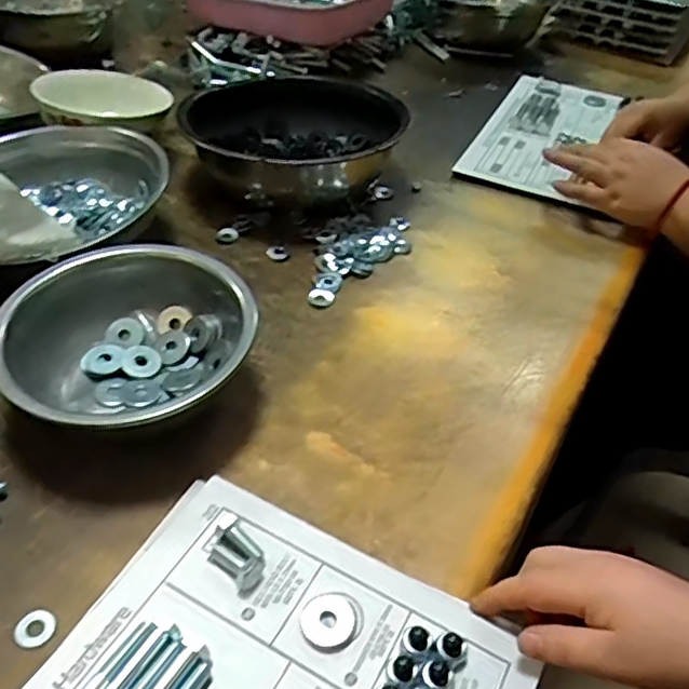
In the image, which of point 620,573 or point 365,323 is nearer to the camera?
point 620,573

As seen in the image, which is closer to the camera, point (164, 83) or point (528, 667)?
point (528, 667)

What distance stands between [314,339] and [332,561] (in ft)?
0.692

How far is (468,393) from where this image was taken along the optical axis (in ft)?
1.707

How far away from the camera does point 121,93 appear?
2.438ft

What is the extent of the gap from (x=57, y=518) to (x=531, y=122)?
0.767m

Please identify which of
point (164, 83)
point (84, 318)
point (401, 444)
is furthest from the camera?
point (164, 83)

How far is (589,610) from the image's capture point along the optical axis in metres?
0.334

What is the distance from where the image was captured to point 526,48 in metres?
1.165

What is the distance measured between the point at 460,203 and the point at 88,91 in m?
0.432

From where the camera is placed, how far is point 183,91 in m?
0.794

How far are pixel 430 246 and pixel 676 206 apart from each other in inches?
9.68

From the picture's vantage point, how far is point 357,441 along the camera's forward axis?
18.87 inches

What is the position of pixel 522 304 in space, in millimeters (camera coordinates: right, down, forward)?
(164, -37, 614)

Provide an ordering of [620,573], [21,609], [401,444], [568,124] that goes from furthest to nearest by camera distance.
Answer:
1. [568,124]
2. [401,444]
3. [21,609]
4. [620,573]

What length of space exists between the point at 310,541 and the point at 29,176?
0.496m

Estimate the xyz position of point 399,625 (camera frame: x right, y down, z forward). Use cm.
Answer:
(3.0, 15.5, 36.6)

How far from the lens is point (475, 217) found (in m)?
0.715

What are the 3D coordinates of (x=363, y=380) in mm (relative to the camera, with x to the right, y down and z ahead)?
(15, 29, 528)

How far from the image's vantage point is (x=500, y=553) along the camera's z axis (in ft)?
1.364

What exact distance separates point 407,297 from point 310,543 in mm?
276

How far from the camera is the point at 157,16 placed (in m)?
0.755
